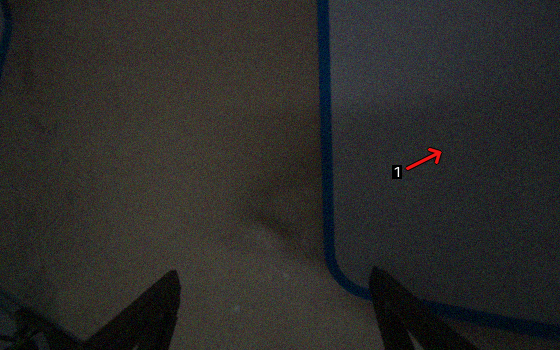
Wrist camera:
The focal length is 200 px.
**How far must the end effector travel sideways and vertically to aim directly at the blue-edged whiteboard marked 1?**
right: 2.9 inches and up: 2.2 inches

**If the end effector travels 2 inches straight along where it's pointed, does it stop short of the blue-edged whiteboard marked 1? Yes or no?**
no

